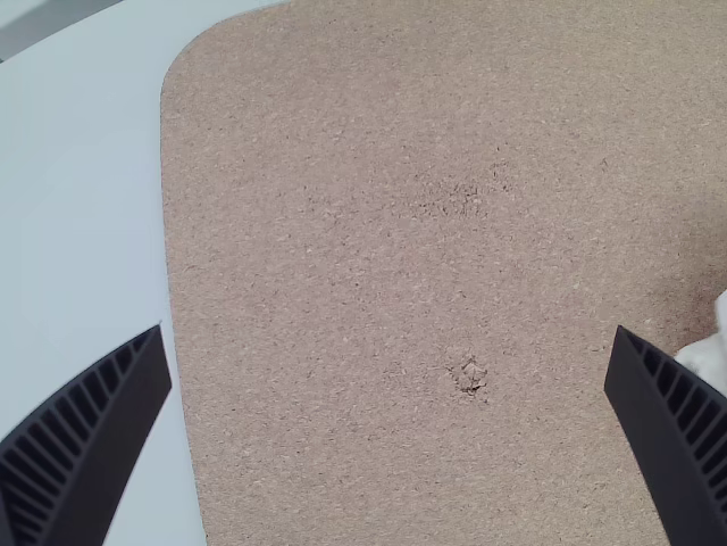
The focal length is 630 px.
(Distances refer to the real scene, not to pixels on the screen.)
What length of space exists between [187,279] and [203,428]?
6.4 centimetres

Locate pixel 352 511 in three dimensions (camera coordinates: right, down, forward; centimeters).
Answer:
(-1.5, 8.9, 23.3)

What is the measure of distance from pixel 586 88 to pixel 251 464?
213 millimetres

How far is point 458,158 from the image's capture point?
25.0cm

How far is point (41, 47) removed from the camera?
0.30 metres

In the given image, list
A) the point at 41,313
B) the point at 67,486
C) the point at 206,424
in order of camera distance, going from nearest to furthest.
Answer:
the point at 67,486
the point at 206,424
the point at 41,313

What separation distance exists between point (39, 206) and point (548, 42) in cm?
26.4

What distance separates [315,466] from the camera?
23.8cm

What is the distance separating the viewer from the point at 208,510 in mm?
240

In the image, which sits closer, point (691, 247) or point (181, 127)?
point (691, 247)

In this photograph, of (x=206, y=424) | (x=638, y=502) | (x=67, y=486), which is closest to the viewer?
(x=67, y=486)

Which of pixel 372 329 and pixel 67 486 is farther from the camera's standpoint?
pixel 372 329

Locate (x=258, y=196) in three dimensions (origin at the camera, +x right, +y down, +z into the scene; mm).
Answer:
(-56, -37, 259)

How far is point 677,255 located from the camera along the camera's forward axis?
0.23m

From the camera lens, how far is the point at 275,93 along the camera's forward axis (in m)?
0.27

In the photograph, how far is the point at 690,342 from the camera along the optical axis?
0.745 ft

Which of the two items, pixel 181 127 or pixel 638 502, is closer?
pixel 638 502

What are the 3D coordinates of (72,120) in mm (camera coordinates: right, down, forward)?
(-170, -87, 282)

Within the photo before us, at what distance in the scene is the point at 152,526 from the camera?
9.63 inches

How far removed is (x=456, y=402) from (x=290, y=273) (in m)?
0.08

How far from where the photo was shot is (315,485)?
0.24 metres

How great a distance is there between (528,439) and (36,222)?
0.848ft

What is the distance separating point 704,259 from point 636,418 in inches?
5.81
